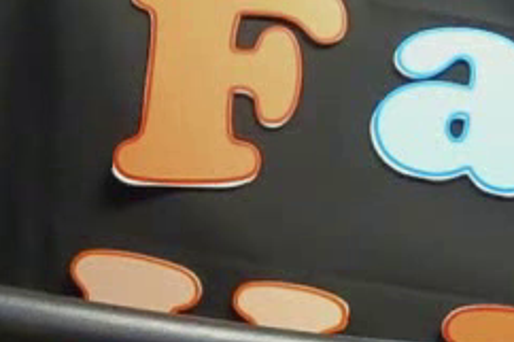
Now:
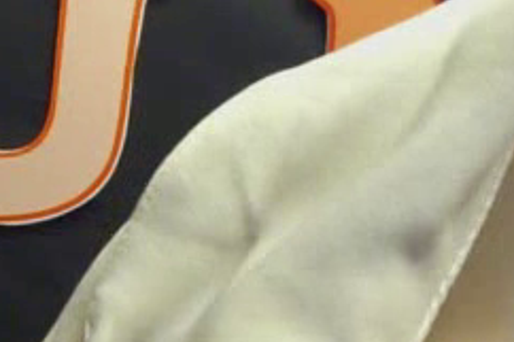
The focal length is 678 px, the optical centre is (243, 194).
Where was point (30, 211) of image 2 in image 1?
out of view
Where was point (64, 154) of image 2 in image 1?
out of view
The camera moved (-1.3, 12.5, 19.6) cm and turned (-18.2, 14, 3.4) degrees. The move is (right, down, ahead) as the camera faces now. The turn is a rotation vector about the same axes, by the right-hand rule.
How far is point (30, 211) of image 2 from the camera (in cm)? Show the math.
Same point in image 1: out of view, so can't triangulate
Depth by eye ≈ 56.9 cm
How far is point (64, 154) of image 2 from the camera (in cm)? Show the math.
Same point in image 1: out of view, so can't triangulate
Depth by eye ≈ 56.1 cm
